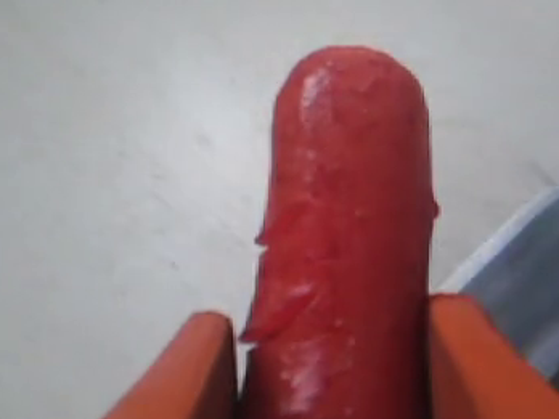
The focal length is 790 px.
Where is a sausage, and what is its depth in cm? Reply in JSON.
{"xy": [334, 379], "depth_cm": 10.0}
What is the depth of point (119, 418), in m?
0.08
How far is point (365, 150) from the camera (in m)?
0.11
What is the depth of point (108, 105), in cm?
32.7
